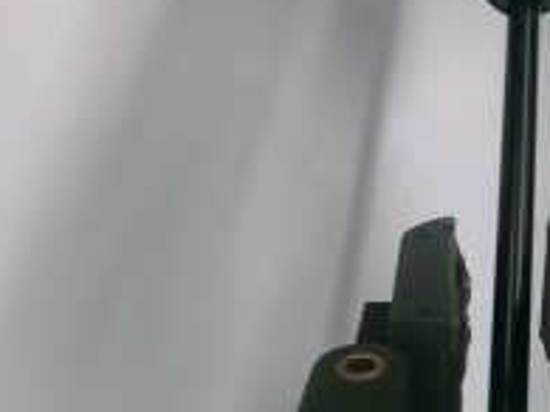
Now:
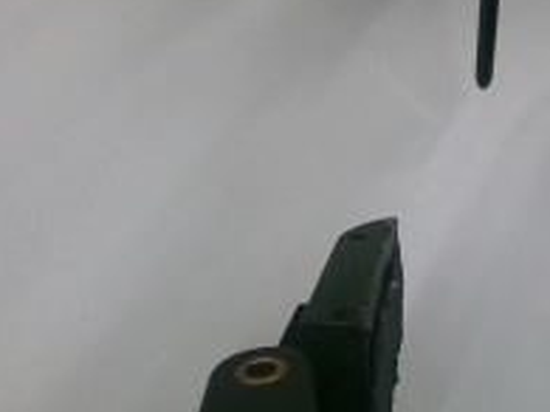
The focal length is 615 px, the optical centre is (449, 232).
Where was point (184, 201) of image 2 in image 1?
out of view
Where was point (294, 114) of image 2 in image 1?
[87, 124]
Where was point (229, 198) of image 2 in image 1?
[43, 250]
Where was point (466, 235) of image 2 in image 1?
[321, 212]
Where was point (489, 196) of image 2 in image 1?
[334, 159]
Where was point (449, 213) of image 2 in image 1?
[296, 192]
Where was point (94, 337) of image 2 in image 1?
out of view
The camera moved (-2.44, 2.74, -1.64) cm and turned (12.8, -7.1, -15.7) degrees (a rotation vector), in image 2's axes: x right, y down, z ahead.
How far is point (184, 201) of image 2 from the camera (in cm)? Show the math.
Match in image 1: out of view, so can't triangulate
Depth ≈ 20.0 cm
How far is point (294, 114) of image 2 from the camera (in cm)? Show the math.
Match in image 1: (87, 124)
Lens distortion: small
Without the rotation = (87, 124) rotated by (-12.8, 7.1, 15.7) degrees = (211, 187)
Parallax in x = 211 − 294 = -83 px
Pixels from centre = 211 − 449 = -238 px
Depth = (focal length × move right − pixels from centre × move ahead) ÷ parallax = (615 × (-2.44) − (-238) × (-1.64)) ÷ (-83) = (-1500.6 − 390.32) ÷ (-83) = -1890.92 ÷ (-83) = 22.8 cm
